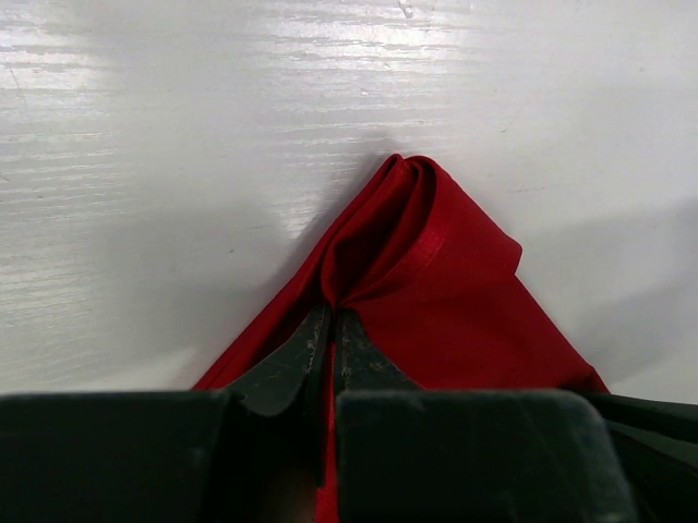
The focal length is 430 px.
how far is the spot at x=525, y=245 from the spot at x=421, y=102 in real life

8.3 centimeters.

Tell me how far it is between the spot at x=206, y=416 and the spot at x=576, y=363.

24.0 centimeters.

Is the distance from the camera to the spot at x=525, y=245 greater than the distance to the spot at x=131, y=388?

Yes.

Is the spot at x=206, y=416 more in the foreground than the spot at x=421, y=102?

Yes.

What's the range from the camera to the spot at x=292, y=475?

6.3 centimeters.

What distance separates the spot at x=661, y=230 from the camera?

22.0 centimeters.

